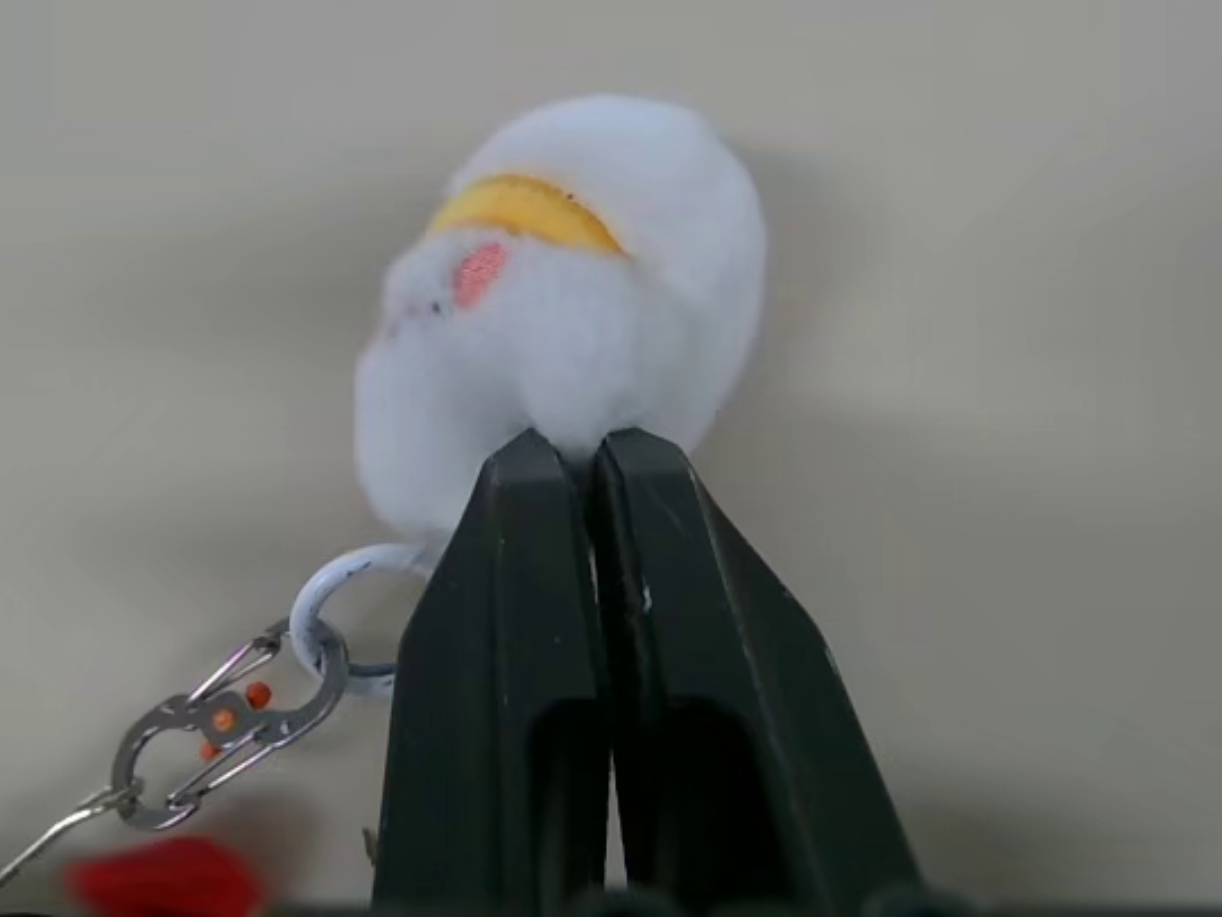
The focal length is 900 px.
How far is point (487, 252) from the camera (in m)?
0.094
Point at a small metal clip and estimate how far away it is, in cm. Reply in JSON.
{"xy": [229, 721], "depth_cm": 11.8}
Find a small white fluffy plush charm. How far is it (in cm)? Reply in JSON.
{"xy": [566, 295], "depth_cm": 8.9}
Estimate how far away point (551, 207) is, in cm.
9.8
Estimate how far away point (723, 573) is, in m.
0.069
